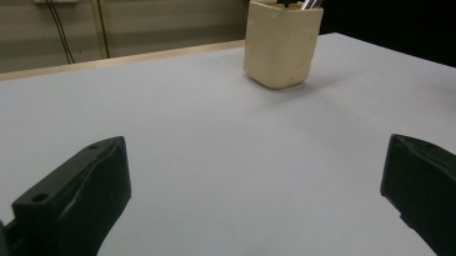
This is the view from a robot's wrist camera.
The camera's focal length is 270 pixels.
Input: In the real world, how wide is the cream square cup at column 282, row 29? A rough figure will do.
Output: about 0.10 m
